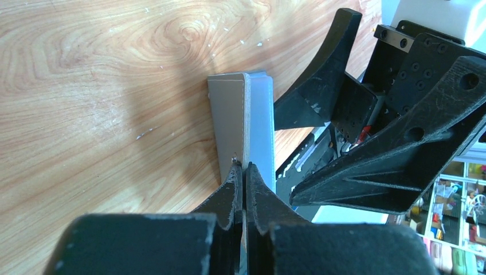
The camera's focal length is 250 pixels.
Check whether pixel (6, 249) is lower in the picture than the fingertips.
yes
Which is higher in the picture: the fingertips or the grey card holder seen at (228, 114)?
the grey card holder seen at (228, 114)
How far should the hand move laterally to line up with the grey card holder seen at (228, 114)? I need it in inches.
left 0.5 inches
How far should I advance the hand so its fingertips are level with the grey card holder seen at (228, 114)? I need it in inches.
approximately 1.7 inches
